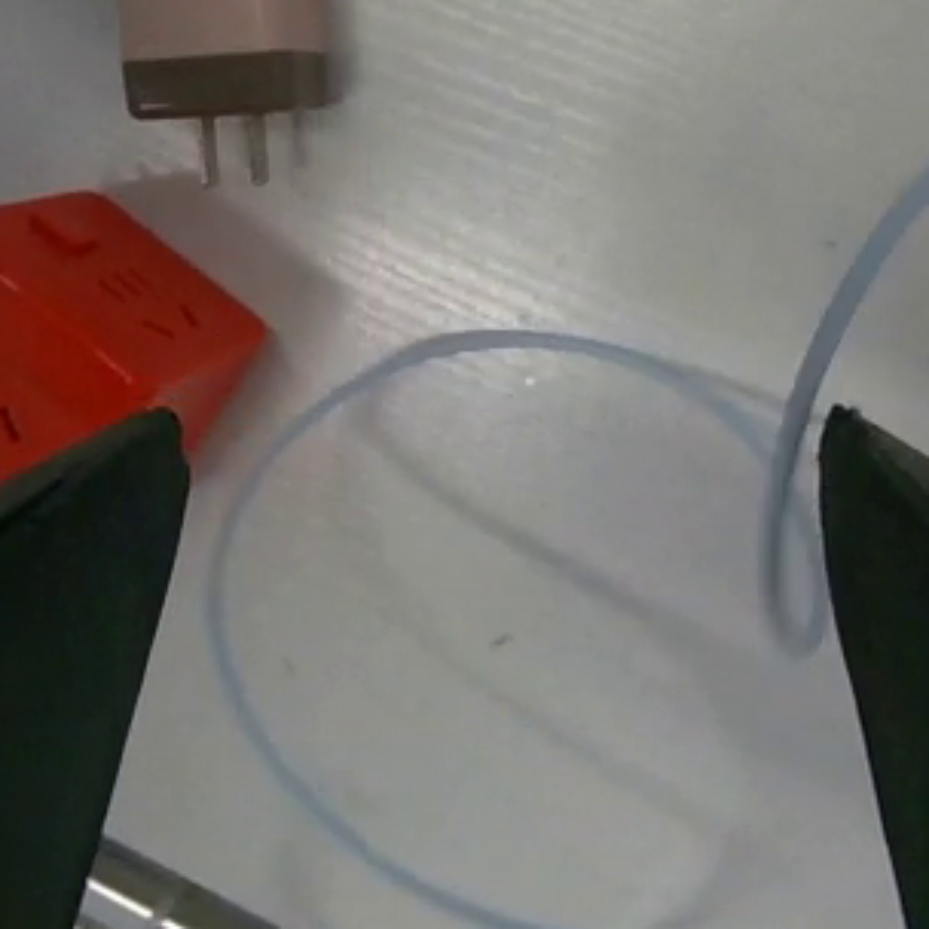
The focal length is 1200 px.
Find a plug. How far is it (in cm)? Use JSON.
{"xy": [224, 41], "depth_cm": 25.7}
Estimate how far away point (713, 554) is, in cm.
28.2
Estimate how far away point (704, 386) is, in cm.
27.6
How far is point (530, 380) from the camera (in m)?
0.28
